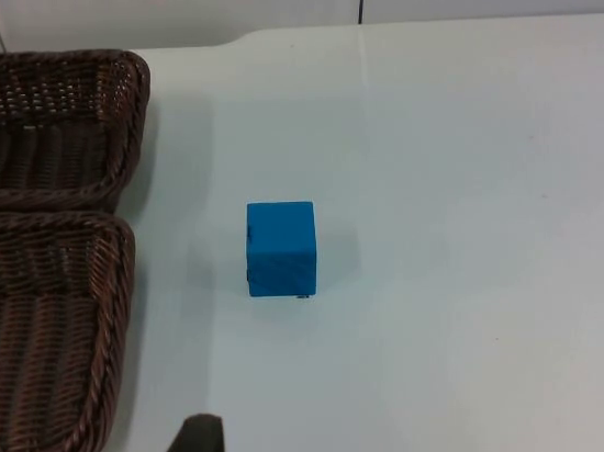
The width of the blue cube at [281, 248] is 4.8 cm.
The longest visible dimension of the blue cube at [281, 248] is 6.7 cm.
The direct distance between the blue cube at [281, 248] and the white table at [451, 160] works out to 20.5 cm.
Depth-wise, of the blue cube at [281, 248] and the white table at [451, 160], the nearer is the blue cube.
